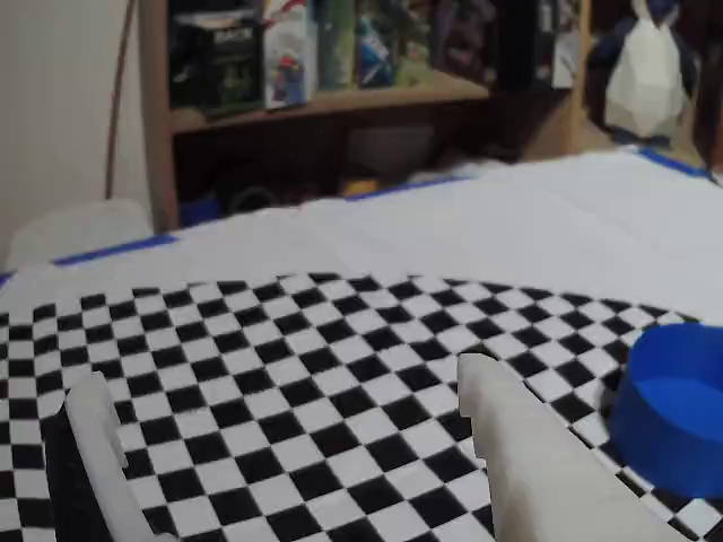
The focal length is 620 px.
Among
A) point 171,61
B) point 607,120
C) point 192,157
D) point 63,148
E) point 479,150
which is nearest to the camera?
point 171,61

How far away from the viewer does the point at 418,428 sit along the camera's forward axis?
0.301 metres

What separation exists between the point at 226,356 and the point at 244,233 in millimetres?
158

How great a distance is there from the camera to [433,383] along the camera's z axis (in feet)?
1.086

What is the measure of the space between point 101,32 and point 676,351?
3.513ft

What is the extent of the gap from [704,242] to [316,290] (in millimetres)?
344

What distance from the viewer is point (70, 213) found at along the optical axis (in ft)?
3.331

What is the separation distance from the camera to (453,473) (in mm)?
275

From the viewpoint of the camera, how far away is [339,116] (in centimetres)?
125.3

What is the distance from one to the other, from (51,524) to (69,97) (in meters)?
0.987

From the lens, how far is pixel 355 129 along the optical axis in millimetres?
1281

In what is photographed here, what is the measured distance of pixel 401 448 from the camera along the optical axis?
0.288 metres

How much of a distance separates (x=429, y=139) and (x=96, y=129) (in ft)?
2.422

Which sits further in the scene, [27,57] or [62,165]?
[62,165]

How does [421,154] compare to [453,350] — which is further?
[421,154]

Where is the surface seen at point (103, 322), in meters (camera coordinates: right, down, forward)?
(-0.198, 0.037, 0.360)

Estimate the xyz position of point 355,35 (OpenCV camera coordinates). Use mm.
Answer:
(-86, -389, 982)

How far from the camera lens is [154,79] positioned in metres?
0.828

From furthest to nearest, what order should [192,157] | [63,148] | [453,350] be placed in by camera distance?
[192,157]
[63,148]
[453,350]

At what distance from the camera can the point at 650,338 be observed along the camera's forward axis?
0.314 meters

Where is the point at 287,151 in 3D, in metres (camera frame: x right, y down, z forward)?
(-0.241, -0.233, 1.231)

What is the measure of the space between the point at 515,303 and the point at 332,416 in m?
0.156

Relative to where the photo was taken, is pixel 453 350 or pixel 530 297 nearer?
pixel 453 350
